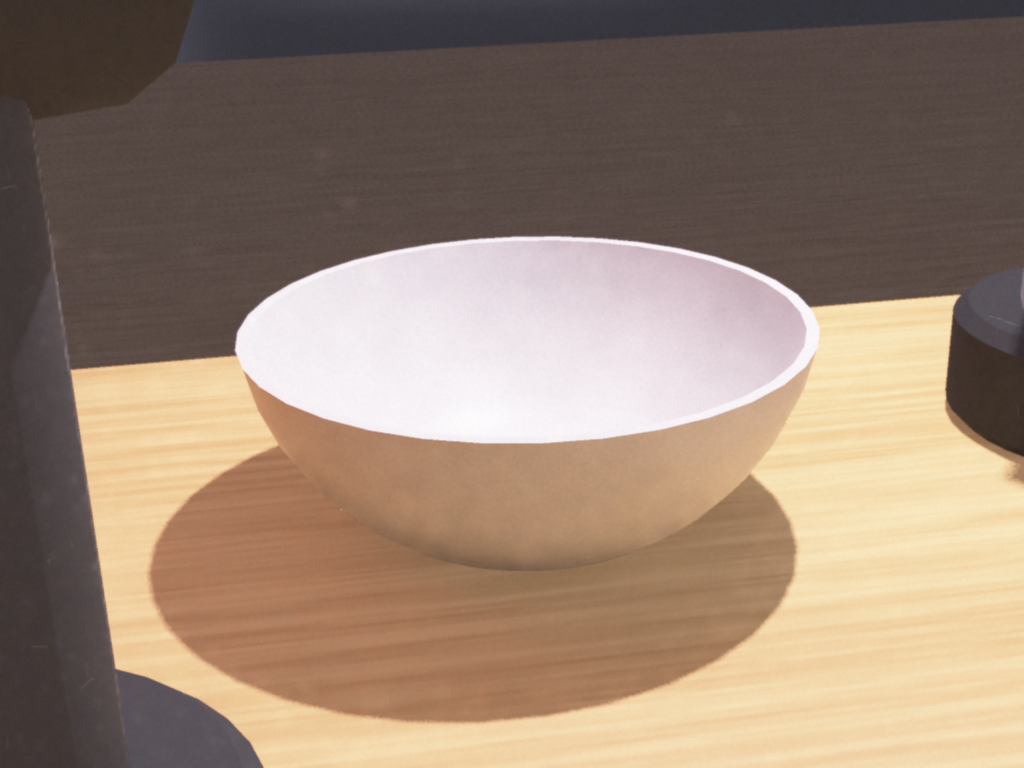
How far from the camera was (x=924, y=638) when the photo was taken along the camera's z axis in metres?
0.337

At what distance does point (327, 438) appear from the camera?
1.079 feet

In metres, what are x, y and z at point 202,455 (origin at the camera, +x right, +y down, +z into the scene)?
(-0.091, 0.021, 0.437)

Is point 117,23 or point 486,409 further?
point 486,409

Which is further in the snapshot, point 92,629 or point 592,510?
point 592,510

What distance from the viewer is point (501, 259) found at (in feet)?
1.456

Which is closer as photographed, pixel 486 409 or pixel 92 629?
pixel 92 629

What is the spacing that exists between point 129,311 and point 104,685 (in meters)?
2.228

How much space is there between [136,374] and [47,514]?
12.05 inches

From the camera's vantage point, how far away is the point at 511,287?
445 mm

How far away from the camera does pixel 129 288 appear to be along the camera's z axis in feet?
8.129

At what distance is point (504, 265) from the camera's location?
0.444m

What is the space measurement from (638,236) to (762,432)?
7.746 feet

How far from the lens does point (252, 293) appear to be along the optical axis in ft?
8.000

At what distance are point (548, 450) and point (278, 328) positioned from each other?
11.4 cm

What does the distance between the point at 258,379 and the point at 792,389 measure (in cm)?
12.5

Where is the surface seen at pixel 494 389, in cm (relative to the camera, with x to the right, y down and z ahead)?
(-0.5, 0.2, 43.9)

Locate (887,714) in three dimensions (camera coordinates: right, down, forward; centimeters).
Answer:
(7.9, 6.9, 31.1)

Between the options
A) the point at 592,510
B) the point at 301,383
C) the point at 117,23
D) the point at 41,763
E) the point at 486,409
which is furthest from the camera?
the point at 486,409

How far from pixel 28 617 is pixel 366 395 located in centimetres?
22.5

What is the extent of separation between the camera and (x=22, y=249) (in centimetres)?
18.9

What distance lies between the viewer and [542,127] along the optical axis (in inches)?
137.84

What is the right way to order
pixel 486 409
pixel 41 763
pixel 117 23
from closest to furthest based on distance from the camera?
pixel 117 23, pixel 41 763, pixel 486 409
